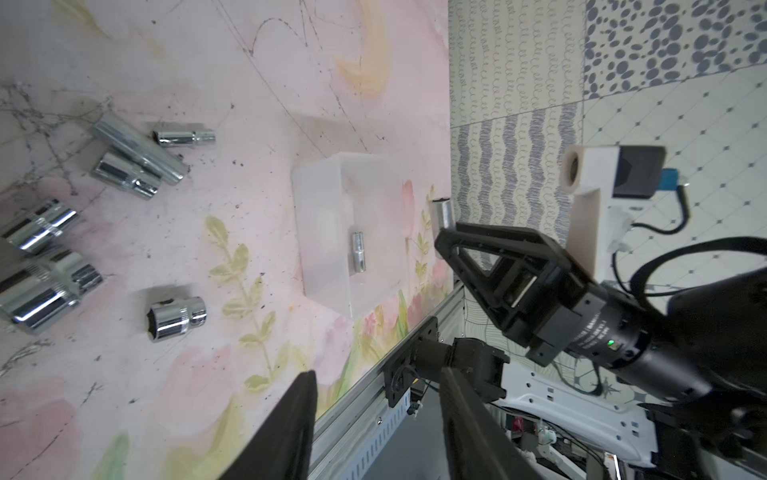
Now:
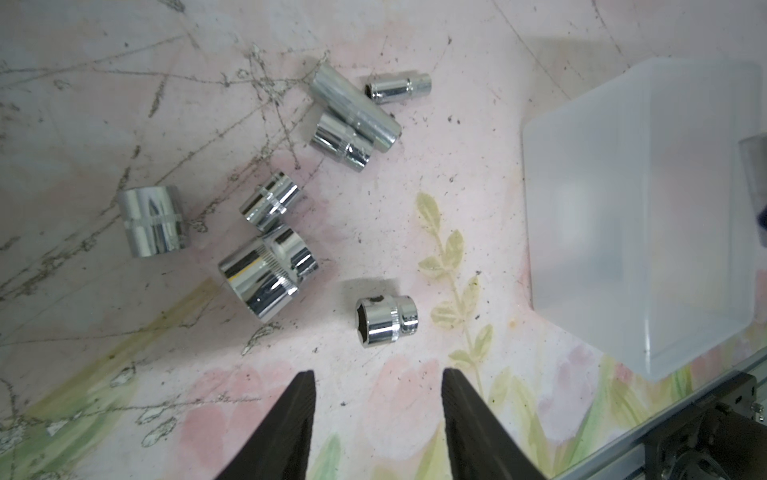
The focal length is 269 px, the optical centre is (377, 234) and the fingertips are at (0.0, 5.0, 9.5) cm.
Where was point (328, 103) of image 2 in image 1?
[113, 143]
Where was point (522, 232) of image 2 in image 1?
[295, 243]
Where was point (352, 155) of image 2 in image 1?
[139, 187]
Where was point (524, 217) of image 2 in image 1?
[296, 232]
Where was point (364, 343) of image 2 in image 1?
[153, 340]
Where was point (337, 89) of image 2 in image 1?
[123, 134]
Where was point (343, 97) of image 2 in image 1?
[129, 140]
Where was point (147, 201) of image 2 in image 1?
out of view
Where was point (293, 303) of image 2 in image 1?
[69, 319]
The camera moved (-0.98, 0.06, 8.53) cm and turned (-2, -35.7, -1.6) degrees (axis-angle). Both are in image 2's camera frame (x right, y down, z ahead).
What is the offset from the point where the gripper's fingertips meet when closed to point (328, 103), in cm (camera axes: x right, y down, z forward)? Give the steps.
In image 1: (113, 143)
Lens distortion: small
Without the rotation = (113, 143) rotated by (2, 35.7, 1.6) degrees = (336, 156)
Parallax in y = 156 - 103 = 53 px
Pixels from centre = 156 - 234 = -78 px
Depth = (focal length × move down - pixels from centre × move ahead) / parallax = (269 × 0.06 - (-78) × 8.53) / 53 = (16.14 - (-665.34)) / 53 = 681.48 / 53 = 12.9 cm
Right of the camera ≈ -2.3 cm
Down from the camera ≈ -5.8 cm
Offset = (right, down, depth) - fingertips = (-2.3, -5.8, 12.9) - (0.0, 5.0, 9.5) = (-2.3, -10.8, 3.4) cm
Between the fingers? no
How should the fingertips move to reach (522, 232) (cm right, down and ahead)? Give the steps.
In image 1: (295, 243)
Lens distortion: small
Without the rotation = (295, 243) rotated by (2, 35.7, 1.6) degrees = (468, 233)
Parallax in x = 468 - 522 = -54 px
Pixels from centre = 468 - 377 = 91 px
Depth = (focal length × move right - pixels from centre × move ahead) / parallax = (269 × (-0.98) - 91 × 8.53) / (-54) = (-263.62 - 776.23) / (-54) = -1039.85 / (-54) = 19.3 cm
Right of the camera = (x - centre x) × depth / focal length = (522 - 377) × 19.3 / 269 = 10.4 cm
Down from the camera = (y - centre y) × depth / focal length = (232 - 234) × 19.3 / 269 = -0.1 cm
Offset = (right, down, depth) - fingertips = (10.4, -0.1, 19.3) - (0.0, 5.0, 9.5) = (10.4, -5.1, 9.8) cm
Between the fingers? no
